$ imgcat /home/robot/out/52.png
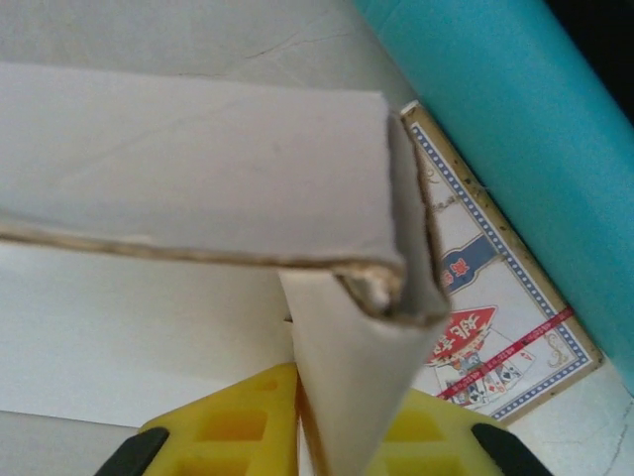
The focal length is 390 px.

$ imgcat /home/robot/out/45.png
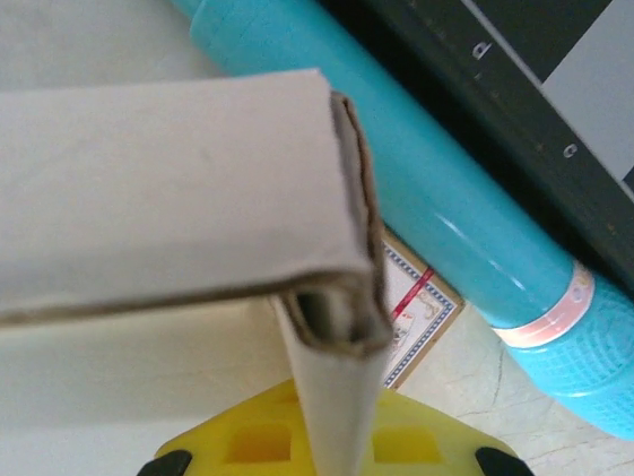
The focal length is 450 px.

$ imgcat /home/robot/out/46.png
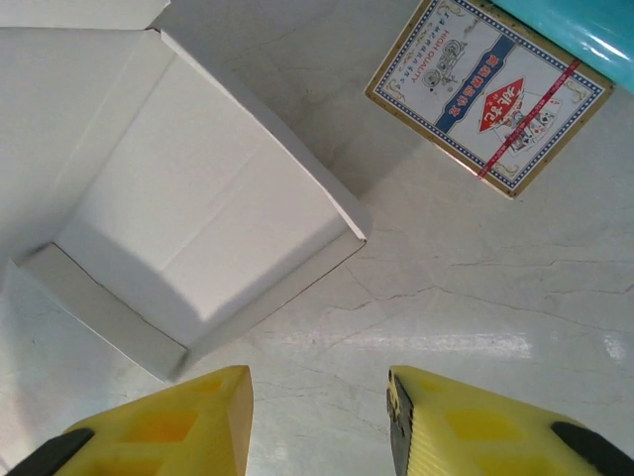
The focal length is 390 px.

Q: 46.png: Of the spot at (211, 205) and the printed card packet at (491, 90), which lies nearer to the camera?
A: The printed card packet at (491, 90)
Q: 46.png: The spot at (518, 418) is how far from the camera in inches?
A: About 2.6 in
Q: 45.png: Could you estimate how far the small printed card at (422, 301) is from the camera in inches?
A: About 5.8 in
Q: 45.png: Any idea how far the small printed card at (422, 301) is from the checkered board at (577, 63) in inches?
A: About 3.3 in
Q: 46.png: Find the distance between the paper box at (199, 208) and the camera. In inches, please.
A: About 10.4 in
